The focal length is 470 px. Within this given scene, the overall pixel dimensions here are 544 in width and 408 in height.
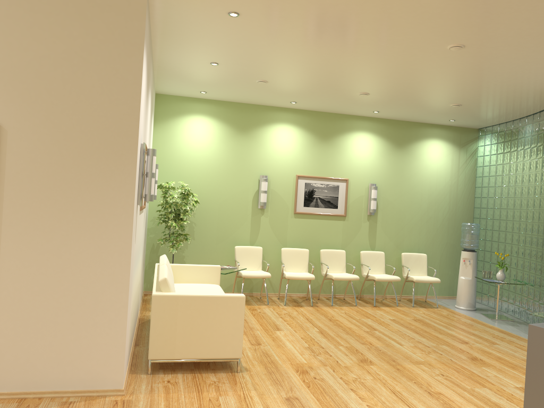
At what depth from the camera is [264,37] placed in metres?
4.89

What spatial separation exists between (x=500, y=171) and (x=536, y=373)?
267 inches

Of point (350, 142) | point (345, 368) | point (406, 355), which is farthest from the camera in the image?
point (350, 142)

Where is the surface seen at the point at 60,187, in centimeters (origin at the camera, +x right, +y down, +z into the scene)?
(-167, -13, 373)

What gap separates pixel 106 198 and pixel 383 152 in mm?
6123

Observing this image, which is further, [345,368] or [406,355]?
[406,355]

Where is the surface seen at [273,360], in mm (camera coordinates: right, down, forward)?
(19, 1639, 4918)

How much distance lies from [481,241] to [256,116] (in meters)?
4.86

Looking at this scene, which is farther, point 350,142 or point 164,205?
point 350,142

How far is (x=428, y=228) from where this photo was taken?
903cm

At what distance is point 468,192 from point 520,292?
2.27 meters

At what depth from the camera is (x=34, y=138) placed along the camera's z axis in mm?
3679

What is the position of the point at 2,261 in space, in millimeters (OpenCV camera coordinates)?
(-2084, 446, 3641)

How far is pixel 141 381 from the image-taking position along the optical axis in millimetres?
4169

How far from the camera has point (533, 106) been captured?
281 inches

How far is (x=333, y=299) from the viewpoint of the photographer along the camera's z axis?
331 inches

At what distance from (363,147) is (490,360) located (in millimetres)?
4442

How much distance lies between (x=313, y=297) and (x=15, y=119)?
6.02 meters

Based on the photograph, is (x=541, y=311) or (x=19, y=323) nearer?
(x=19, y=323)

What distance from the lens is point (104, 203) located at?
12.5 ft

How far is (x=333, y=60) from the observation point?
5.49 m

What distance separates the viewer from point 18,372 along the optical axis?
3.68 metres

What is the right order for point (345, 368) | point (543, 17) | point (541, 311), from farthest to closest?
point (541, 311) → point (345, 368) → point (543, 17)
